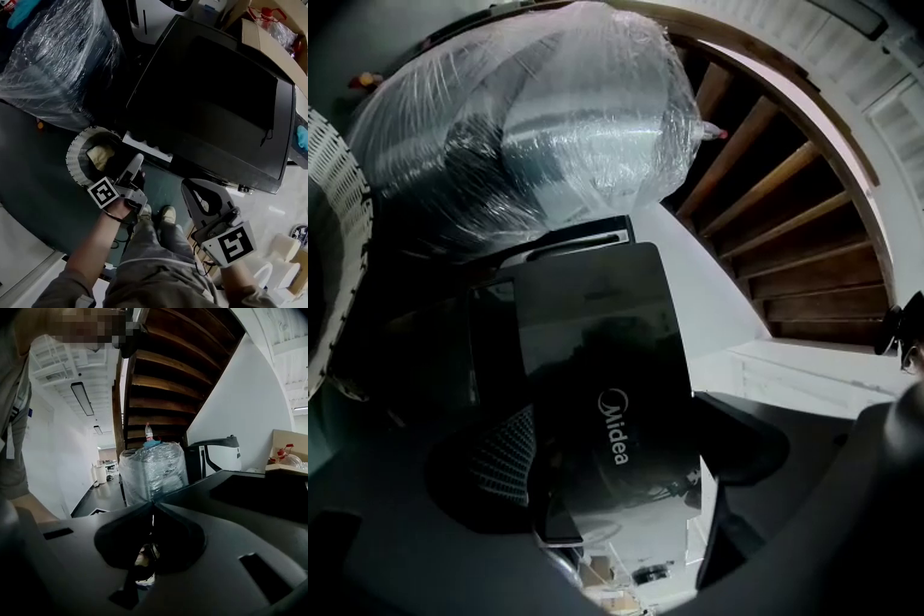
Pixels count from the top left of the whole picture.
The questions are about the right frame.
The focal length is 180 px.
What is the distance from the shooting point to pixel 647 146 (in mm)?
283

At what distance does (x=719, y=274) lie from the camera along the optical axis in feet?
4.985

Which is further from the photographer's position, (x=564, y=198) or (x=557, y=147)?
(x=564, y=198)

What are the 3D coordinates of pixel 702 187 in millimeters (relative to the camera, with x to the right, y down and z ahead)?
(611, -860, 1076)

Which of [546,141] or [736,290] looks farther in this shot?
[736,290]

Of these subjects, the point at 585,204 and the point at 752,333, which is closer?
the point at 585,204

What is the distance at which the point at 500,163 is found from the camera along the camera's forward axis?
24.3cm

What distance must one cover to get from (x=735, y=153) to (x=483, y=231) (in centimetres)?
128.8

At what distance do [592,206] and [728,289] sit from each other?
154.5 centimetres

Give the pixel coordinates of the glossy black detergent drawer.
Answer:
(608, 409)

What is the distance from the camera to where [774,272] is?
1186 millimetres

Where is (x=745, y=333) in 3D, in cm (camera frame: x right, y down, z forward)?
(127.8, 24.8, 157.0)

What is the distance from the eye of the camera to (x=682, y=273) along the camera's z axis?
1.515 meters

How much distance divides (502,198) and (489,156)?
0.393 ft

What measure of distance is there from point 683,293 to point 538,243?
47.12 inches

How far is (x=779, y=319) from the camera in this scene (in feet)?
4.291

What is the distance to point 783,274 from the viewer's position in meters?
1.096

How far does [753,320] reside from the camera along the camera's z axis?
1557 millimetres
